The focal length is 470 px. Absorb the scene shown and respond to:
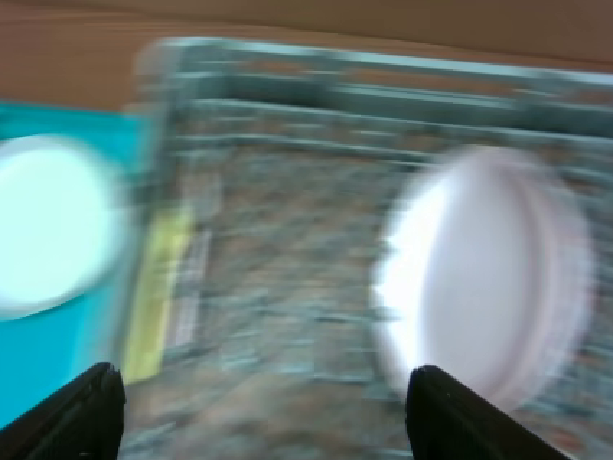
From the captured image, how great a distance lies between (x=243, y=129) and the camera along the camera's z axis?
47.2 centimetres

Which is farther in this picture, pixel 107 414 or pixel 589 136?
pixel 589 136

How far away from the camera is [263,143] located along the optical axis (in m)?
0.471

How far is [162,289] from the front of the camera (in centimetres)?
41.8

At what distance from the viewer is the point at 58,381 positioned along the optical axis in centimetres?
41.2

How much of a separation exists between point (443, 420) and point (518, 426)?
0.045 feet

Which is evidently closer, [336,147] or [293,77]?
[293,77]

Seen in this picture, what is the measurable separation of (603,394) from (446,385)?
41.7cm

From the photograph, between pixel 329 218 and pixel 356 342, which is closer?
pixel 356 342

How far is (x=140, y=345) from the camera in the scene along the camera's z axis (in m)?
0.392

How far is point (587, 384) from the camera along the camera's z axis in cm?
41.8

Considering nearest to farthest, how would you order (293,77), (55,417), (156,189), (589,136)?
1. (55,417)
2. (156,189)
3. (293,77)
4. (589,136)

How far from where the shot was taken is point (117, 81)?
1.663ft

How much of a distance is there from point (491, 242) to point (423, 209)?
0.241 feet

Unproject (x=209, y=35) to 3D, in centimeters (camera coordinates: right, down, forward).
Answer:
(-11.2, -22.6, 52.6)

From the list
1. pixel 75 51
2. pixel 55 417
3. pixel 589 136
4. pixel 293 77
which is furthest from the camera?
pixel 75 51

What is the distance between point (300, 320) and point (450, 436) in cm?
35.5

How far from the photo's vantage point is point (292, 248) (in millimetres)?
450

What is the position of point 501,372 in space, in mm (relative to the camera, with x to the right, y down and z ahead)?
(115, 85, 291)

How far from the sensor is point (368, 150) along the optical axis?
473 mm

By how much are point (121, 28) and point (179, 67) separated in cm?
17.7

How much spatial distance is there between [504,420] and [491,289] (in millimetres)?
267

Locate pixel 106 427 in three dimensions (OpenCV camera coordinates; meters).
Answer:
(-0.037, 0.036, 0.083)
